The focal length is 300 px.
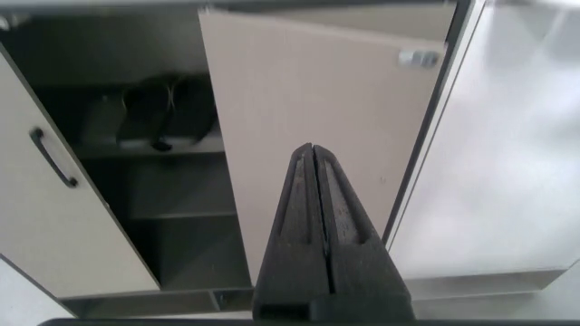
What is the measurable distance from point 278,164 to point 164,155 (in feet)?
1.498

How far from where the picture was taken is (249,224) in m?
0.588

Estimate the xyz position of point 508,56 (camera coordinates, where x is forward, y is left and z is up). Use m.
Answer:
(0.375, -0.287, 0.146)

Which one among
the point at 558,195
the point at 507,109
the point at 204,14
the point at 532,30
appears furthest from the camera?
the point at 558,195

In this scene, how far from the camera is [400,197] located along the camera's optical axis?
572mm

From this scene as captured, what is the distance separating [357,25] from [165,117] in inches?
13.71

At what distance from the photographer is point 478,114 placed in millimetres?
439

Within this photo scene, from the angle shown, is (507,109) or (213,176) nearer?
(507,109)

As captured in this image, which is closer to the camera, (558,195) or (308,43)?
(308,43)

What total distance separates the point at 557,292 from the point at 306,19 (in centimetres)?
123.6

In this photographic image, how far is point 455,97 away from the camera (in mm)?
415

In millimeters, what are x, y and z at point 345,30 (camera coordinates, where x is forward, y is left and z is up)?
(332, -65, 157)

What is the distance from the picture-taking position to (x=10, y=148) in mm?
417

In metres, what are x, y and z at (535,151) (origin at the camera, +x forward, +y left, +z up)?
(0.505, -0.432, 0.030)

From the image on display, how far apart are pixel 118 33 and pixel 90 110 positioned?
189 mm

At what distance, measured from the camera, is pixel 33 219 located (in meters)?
0.535

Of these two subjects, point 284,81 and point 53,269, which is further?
point 53,269

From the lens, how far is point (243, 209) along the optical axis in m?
0.550

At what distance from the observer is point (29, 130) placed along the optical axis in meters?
0.399

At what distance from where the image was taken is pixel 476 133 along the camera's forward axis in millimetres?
465

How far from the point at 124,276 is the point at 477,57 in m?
0.842

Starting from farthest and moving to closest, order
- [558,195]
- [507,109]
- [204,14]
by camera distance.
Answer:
[558,195] > [507,109] > [204,14]

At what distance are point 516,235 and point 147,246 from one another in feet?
3.194
